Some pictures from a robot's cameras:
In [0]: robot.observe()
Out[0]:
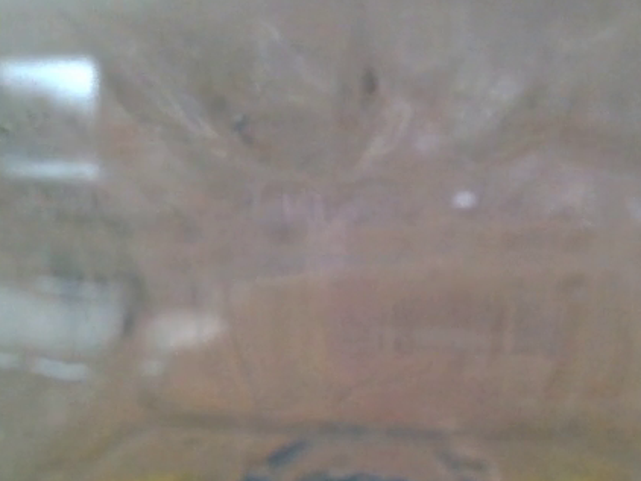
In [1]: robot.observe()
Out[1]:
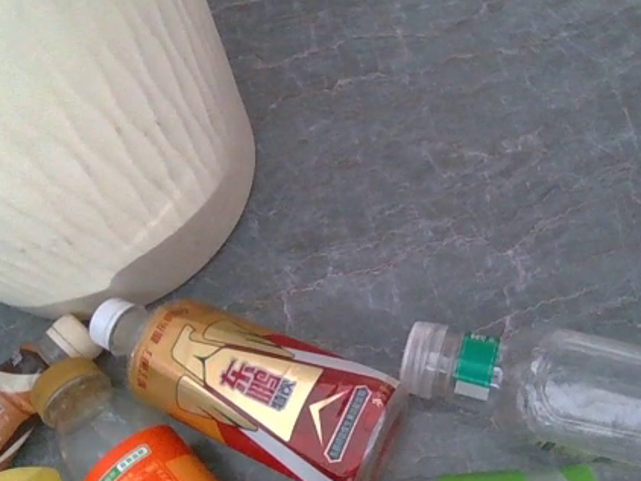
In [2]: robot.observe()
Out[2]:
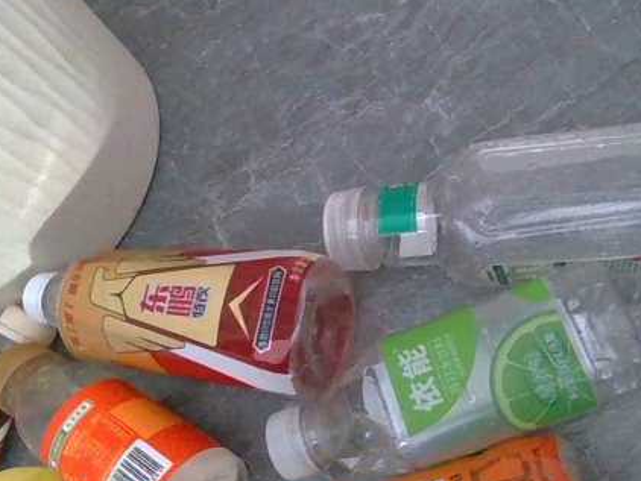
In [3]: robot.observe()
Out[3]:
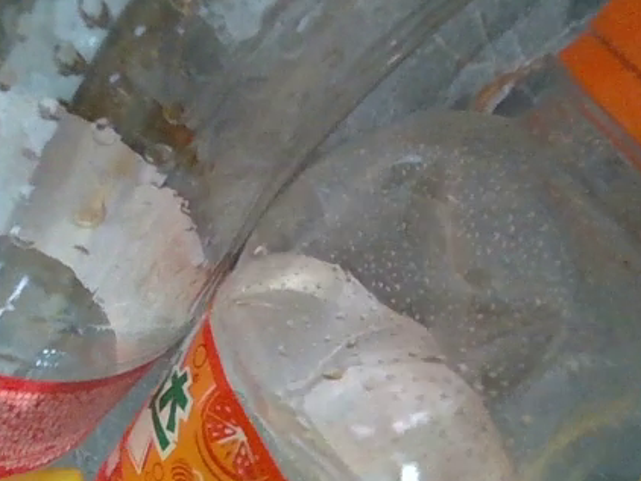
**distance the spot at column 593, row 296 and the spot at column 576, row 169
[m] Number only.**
0.021

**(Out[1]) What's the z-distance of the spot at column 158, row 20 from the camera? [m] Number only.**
0.268

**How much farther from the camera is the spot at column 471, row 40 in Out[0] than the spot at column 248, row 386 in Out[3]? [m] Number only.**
0.262

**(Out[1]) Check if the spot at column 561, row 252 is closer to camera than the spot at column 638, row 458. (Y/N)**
N

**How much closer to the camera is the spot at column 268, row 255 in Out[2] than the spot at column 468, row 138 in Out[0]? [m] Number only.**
0.050

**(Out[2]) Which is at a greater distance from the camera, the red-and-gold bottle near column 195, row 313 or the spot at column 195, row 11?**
spot at column 195, row 11

